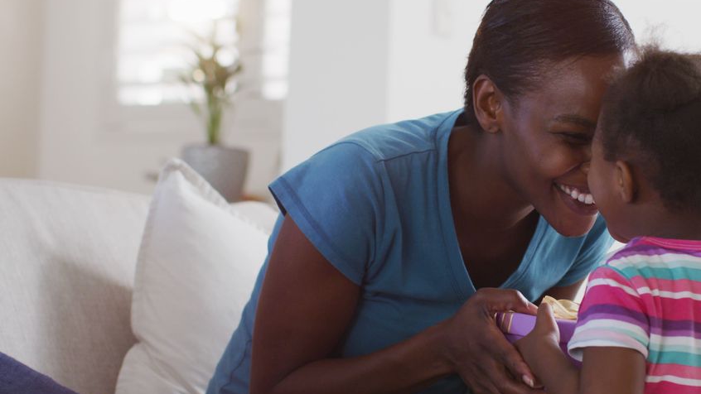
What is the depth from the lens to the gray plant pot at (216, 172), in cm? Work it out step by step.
Edges: (180, 158), (250, 158)
Actual size across the line of sight ≈ 28.3 cm
Size in the image = 250 − 180 = 70 px
Focal length ≈ 940 px
Depth = focal length × actual size ÷ size in the image = 940 × 28.3 ÷ 70 = 380.0 cm
